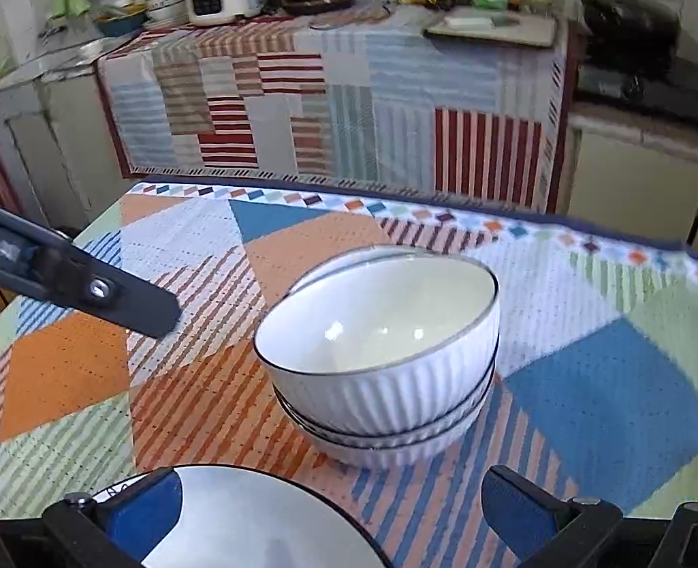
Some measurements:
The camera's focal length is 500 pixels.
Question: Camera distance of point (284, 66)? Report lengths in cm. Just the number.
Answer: 119.9

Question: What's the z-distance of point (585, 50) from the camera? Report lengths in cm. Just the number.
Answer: 104.6

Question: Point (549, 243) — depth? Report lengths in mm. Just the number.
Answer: 427

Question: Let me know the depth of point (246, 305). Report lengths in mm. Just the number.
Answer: 407

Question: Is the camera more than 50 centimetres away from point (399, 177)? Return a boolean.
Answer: True

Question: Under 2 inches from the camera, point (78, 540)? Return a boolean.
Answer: False

